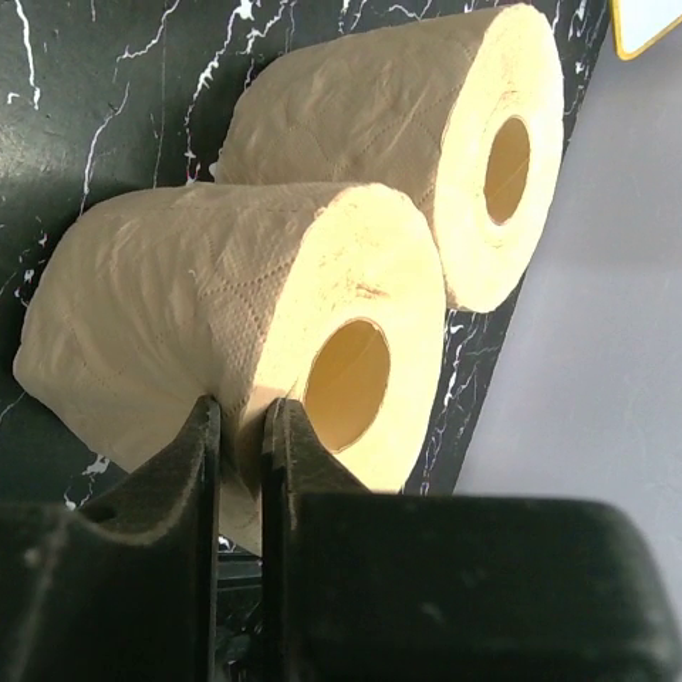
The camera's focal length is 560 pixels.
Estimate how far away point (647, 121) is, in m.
0.55
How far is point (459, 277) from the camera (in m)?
0.20
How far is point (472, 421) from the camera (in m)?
0.52
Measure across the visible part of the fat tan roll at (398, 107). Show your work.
True size ≈ 12.8 cm
Edges: (294, 51), (553, 190)
Size in the image = √((553 - 294)² + (190 - 51)²) = 294 px
